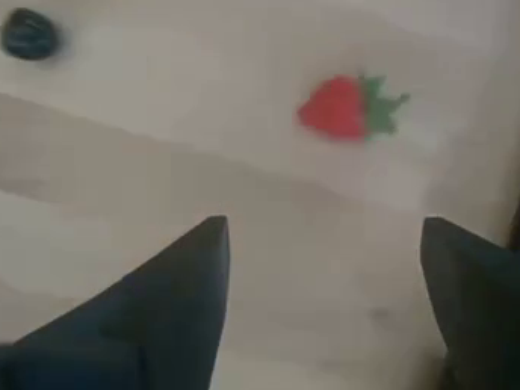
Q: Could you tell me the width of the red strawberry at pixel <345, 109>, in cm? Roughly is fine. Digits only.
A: 3
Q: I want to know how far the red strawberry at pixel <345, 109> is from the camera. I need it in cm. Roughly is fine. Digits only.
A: 26
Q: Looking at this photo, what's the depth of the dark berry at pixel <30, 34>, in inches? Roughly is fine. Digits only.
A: 9
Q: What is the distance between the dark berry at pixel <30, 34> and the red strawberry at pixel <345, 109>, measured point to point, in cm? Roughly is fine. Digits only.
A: 16
